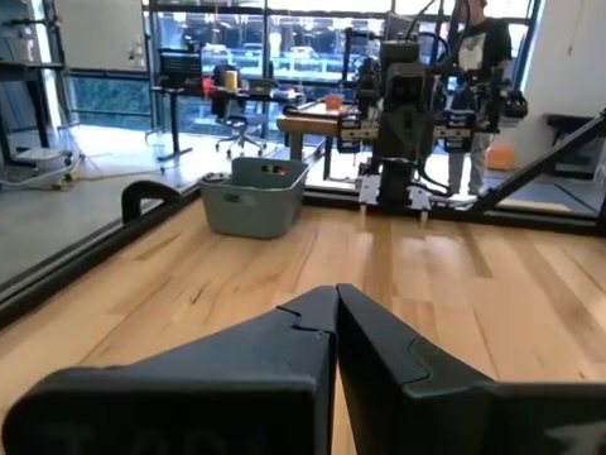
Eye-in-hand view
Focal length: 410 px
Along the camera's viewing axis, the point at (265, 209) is 0.584 metres out.
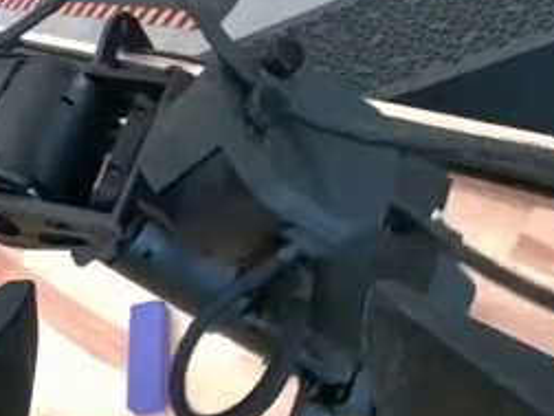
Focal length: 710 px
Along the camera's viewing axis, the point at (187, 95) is 0.246 metres out.
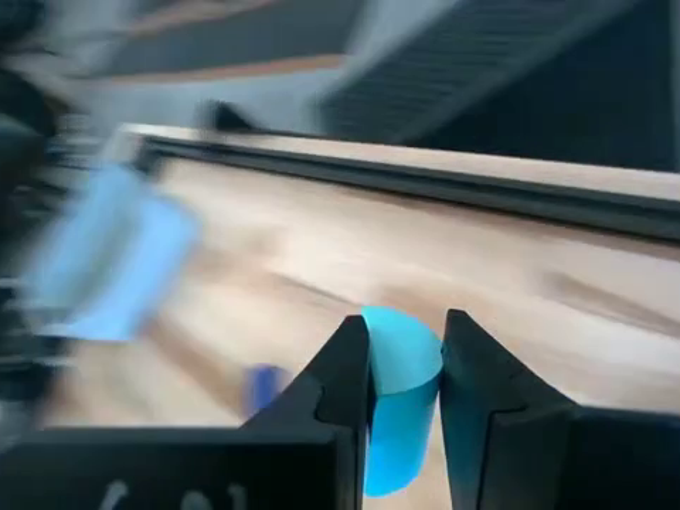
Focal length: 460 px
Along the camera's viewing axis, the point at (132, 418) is 0.481 metres out.
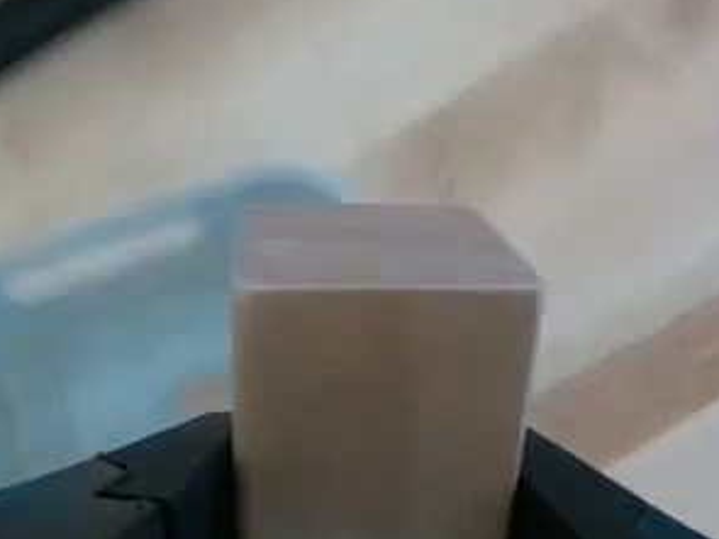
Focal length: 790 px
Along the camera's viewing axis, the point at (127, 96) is 0.281 metres out.
